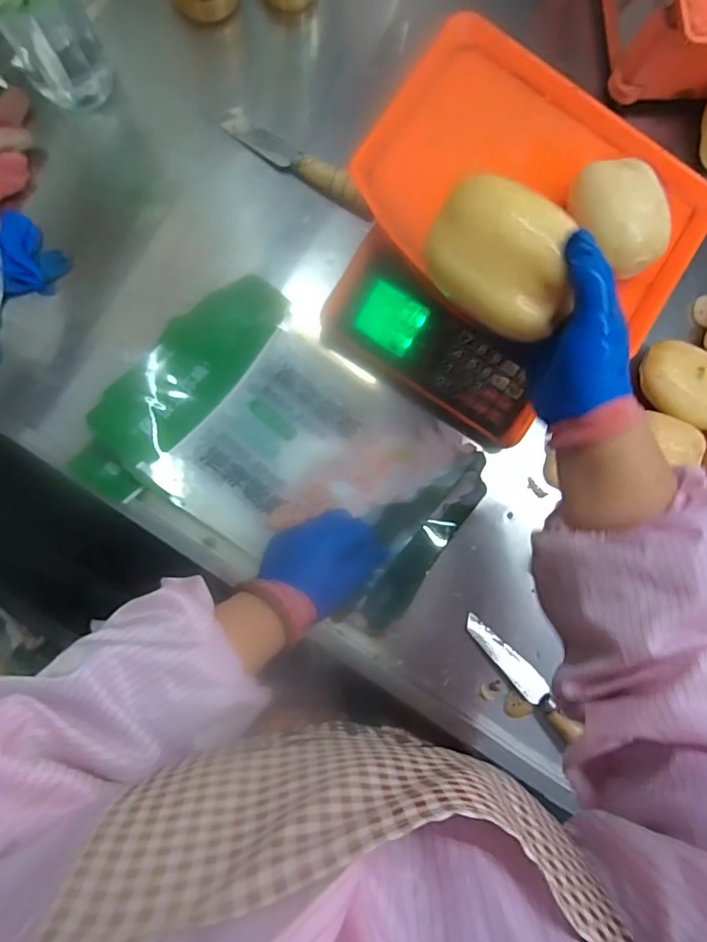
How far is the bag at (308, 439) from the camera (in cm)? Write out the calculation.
Edges: (122, 373), (426, 578)
Real size ~ 35.7 cm
Size in the image = sqrt((426 - 122)**2 + (578 - 373)**2) = 367 px
Focal length ~ 530 px
Distance from the camera = focal length * real size / size in the image = 530 * 35.7 / 367 = 51.6 cm
